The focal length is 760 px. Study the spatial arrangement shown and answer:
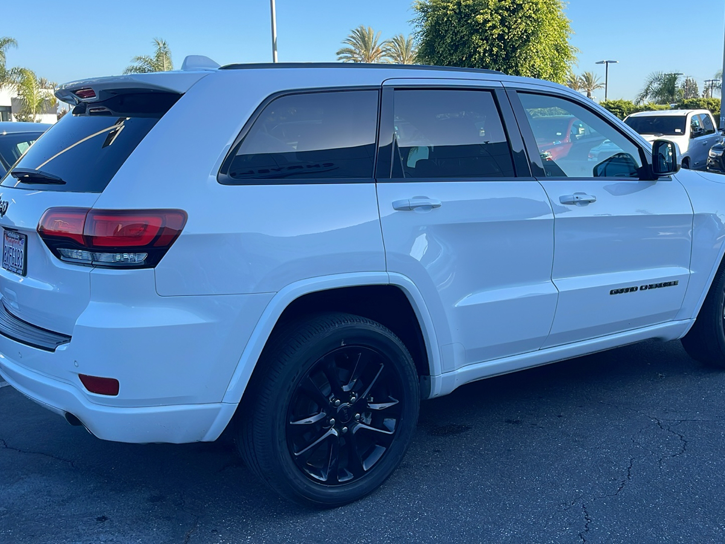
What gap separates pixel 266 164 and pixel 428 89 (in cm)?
96

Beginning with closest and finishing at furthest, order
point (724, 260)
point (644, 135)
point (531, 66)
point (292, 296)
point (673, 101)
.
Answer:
1. point (292, 296)
2. point (724, 260)
3. point (644, 135)
4. point (531, 66)
5. point (673, 101)

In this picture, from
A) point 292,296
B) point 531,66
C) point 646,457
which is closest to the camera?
point 292,296

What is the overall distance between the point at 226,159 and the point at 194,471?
1.52 meters

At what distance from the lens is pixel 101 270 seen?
2.67 meters

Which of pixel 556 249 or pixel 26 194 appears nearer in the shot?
pixel 26 194

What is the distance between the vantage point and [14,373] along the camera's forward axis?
10.3ft

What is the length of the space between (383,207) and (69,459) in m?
1.97

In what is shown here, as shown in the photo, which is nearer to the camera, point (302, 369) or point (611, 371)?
point (302, 369)

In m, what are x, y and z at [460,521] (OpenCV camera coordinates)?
(0.39, 0.99, 3.01)

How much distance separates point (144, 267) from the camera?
2641 millimetres

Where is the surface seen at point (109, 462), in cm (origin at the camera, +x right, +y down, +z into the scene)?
(-121, 91, 363)

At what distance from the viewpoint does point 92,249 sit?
2688 mm

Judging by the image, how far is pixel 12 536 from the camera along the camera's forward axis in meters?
2.96

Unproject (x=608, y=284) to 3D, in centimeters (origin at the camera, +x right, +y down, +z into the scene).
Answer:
(128, 6, 390)

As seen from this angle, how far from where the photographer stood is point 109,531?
299cm

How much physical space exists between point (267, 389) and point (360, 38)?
43.1 metres

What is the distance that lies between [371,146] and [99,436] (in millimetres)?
1573

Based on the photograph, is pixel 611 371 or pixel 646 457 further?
pixel 611 371

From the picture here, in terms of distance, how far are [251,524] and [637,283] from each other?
2374 millimetres

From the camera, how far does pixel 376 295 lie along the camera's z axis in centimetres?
329

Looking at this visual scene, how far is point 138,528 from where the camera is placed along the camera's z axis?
3010 millimetres

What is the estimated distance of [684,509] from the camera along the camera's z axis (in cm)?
306
